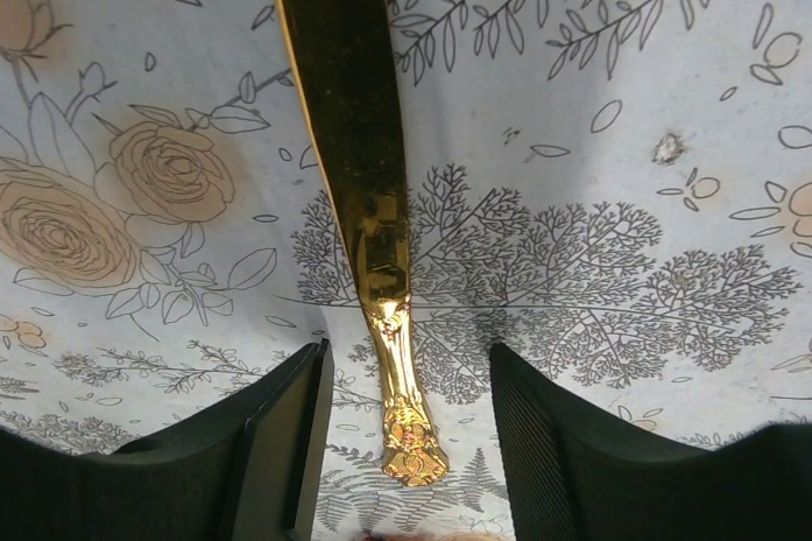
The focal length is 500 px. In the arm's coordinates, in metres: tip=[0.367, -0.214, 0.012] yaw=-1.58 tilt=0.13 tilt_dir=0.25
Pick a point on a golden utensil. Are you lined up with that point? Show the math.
Golden utensil: at (336, 32)
Where the gripper would land: (408, 348)
Offset right in the image ≈ -0.013 m
Offset up in the image ≈ 0.089 m
Image right, in the arm's axes = (cos(yaw), sin(yaw)) = (cos(-1.58), sin(-1.58)) = (-0.009, -1.000)
Image up, in the arm's axes = (-sin(yaw), cos(yaw)) = (1.000, -0.009)
Move = offset right × image right + offset up × image up = -0.013 × (-0.009, -1.000) + 0.089 × (1.000, -0.009) = (0.089, 0.012) m
Goal = tip + move = (0.367, -0.214) + (0.089, 0.012) = (0.456, -0.202) m
Distance to move = √(0.089² + 0.012²) = 0.090 m
Lined up (within 0.02 m)? 0.090 ≥ 0.02, so no
